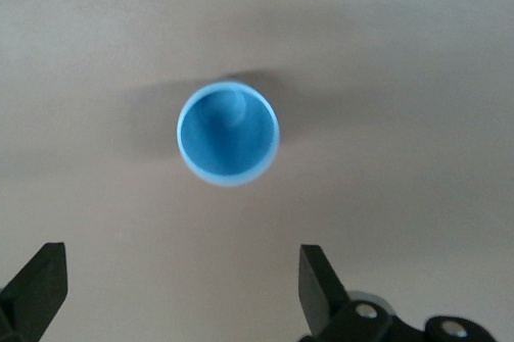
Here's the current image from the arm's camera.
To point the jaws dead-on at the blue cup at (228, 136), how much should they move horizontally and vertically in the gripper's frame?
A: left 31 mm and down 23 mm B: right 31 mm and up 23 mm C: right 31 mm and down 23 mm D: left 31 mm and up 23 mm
B
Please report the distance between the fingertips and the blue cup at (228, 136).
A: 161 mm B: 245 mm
B
